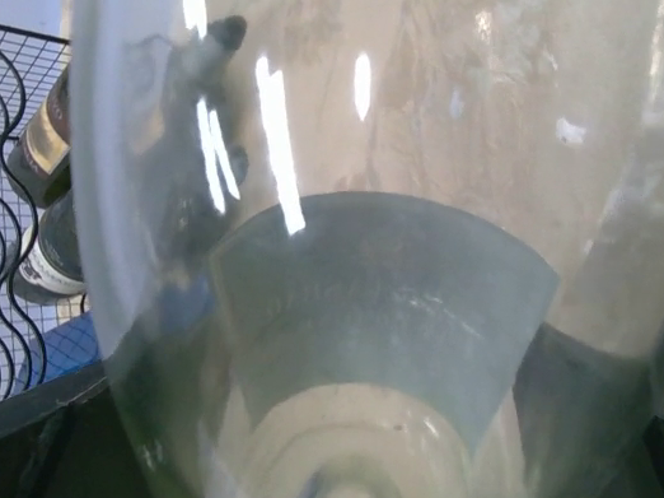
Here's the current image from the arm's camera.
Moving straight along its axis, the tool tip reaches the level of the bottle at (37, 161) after 26.9 cm.
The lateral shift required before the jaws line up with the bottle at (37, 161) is 29.1 cm left.
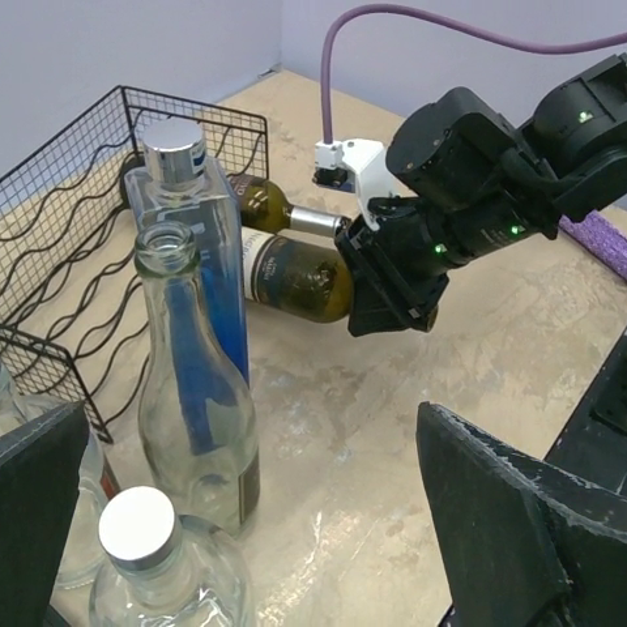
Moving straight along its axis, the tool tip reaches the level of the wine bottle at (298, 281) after 30.3 cm.
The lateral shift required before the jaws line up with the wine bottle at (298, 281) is 2.5 cm right.
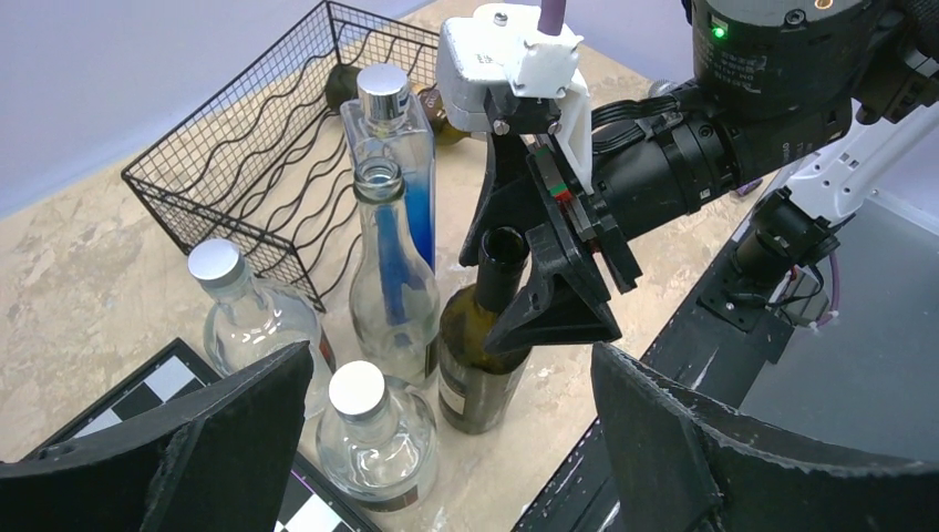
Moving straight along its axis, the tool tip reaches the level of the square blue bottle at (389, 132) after 21.1 cm.
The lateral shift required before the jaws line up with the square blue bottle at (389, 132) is 5.2 cm left.
